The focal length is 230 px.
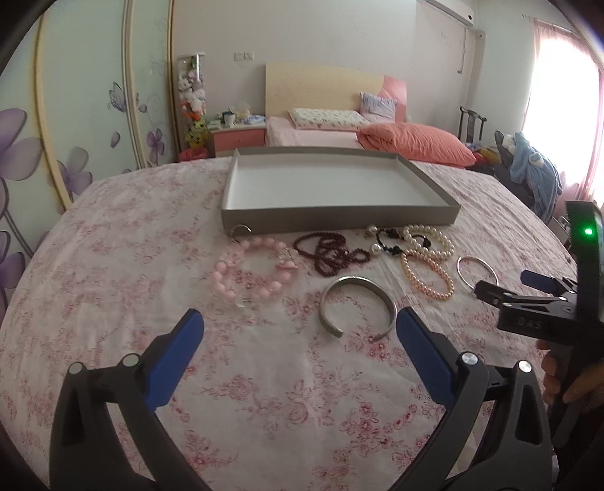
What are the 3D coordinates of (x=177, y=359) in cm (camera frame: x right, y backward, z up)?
(-4.8, -7.4, -4.5)

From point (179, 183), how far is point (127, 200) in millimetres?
101

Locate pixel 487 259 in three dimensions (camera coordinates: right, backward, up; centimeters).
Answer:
(26.3, -25.0, -1.8)

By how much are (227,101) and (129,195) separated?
6.508ft

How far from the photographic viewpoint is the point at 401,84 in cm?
186.5

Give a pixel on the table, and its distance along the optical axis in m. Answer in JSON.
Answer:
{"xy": [113, 264], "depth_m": 0.204}

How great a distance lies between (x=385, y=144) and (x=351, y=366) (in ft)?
4.389

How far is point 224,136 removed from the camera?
171.3 cm

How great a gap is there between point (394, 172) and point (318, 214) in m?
0.264

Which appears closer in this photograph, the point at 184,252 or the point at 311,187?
the point at 184,252

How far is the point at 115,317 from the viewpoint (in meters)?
0.158

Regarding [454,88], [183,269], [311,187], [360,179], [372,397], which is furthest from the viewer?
[454,88]

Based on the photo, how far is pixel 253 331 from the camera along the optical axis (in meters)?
0.171

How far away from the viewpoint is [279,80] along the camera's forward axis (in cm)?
171.2

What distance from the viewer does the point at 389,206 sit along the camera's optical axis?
0.256m

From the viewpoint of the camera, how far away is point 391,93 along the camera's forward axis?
191.2cm

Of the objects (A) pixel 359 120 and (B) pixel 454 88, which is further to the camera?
(B) pixel 454 88

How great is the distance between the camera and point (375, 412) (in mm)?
125
